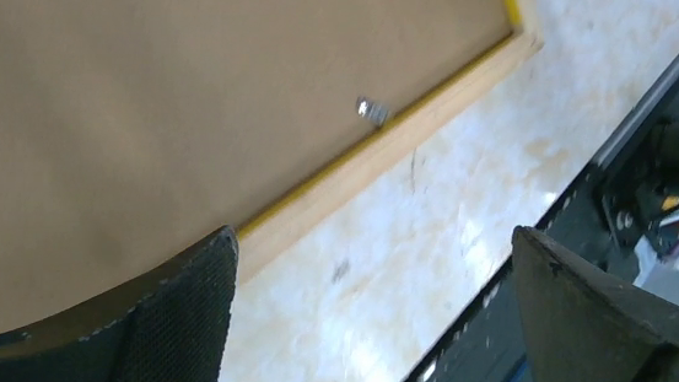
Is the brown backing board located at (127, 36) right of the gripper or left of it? left
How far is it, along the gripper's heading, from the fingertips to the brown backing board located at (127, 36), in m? 0.075
